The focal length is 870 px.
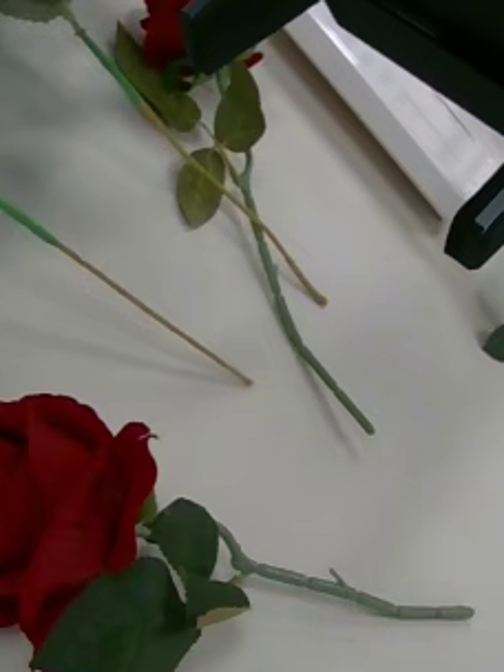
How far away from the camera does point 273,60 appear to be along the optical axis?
0.646 m

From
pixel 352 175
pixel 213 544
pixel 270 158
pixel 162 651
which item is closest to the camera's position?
pixel 162 651

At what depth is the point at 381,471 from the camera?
480 millimetres

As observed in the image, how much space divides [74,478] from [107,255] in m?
0.181

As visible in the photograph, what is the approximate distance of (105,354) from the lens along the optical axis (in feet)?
1.292

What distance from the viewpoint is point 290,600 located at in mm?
390

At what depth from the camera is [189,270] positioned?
0.463 meters

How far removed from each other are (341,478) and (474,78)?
24.9cm

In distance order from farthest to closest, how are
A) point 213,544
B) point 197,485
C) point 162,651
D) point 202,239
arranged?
1. point 202,239
2. point 197,485
3. point 213,544
4. point 162,651

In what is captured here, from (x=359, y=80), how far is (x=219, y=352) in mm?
287

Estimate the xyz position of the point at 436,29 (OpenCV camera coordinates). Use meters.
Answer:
(0.055, -0.091, 0.265)

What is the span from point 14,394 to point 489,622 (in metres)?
0.295

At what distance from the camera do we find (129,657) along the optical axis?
0.937ft

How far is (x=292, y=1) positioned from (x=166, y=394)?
0.195 meters

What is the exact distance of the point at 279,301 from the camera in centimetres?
49.6

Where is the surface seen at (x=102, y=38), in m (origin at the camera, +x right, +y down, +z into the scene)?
(-0.087, -0.174, 0.522)

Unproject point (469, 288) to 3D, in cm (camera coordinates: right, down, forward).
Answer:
(16.6, -3.5, 66.6)

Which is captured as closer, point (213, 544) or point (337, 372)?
point (213, 544)

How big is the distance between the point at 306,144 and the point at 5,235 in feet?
0.921

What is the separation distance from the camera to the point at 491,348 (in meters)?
0.635

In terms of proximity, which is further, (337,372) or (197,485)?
(337,372)

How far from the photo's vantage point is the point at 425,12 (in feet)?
0.867

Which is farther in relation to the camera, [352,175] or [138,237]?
[352,175]
